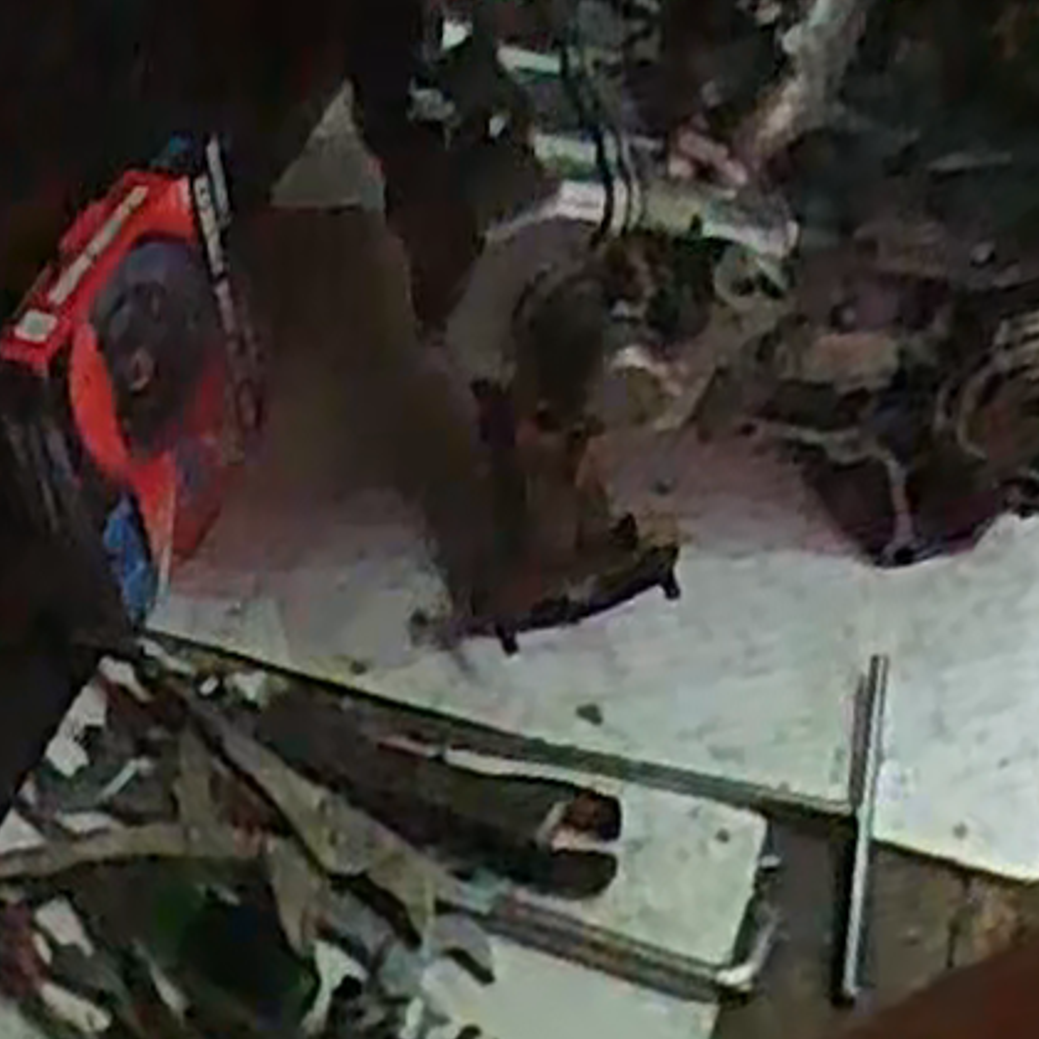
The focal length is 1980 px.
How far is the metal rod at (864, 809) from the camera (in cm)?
100.6
